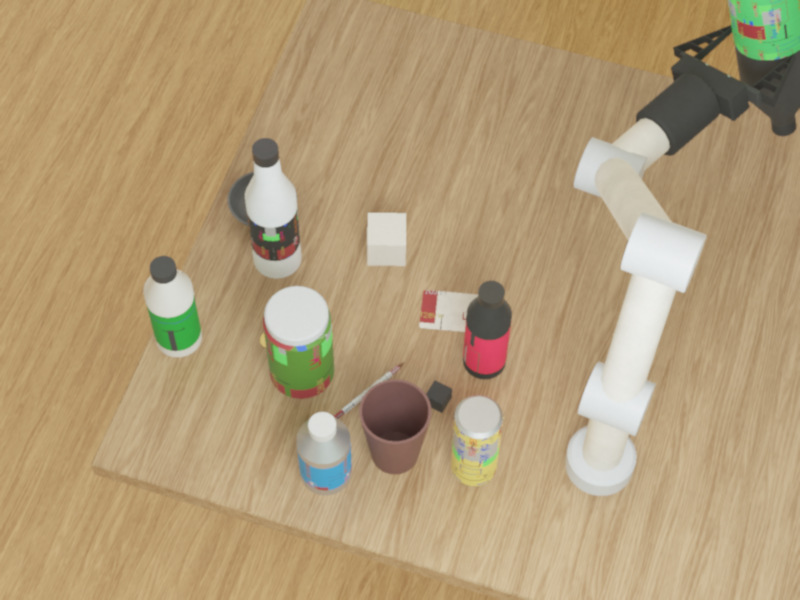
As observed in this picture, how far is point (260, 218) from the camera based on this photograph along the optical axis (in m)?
1.865

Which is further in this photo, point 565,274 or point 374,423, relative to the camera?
point 565,274

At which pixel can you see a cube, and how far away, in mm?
(386, 239), 1950 mm

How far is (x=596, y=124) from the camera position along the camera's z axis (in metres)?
2.100

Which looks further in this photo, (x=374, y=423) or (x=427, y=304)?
(x=427, y=304)

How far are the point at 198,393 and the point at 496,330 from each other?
0.368 meters

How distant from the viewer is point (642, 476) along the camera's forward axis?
184.2 centimetres

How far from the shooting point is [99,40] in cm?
318.2

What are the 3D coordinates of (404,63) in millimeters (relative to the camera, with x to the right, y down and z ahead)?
(6, -319, 2150)

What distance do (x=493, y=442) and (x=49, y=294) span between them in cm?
136.5

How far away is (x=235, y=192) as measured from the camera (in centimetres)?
202.1

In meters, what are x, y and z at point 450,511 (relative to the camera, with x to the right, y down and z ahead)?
(0.058, 0.241, 1.818)

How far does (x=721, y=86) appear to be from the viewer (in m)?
1.796

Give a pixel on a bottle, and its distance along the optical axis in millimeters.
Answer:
(487, 332), 1808 millimeters

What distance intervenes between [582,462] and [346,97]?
24.25 inches

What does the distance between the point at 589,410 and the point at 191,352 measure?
51.1 cm

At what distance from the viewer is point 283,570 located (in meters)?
2.614

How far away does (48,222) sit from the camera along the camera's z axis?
9.710ft

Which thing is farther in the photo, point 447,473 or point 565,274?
point 565,274
